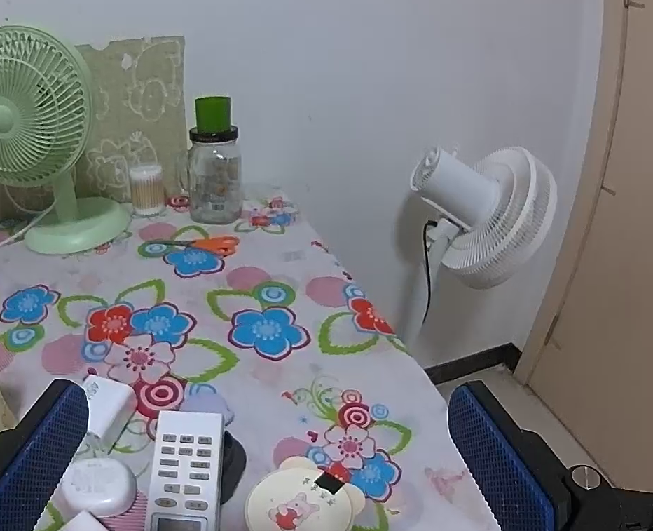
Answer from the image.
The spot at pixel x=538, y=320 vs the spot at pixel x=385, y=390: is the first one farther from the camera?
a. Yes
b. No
a
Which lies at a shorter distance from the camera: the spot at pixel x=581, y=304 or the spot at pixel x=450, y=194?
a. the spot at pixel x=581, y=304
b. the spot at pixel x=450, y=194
b
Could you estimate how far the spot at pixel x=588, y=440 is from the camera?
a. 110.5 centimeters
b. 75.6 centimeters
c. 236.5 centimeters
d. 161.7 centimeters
a
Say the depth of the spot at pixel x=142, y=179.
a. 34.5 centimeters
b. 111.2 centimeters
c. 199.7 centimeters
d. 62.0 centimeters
d
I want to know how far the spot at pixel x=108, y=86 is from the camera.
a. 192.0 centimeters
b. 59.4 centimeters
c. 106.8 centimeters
b
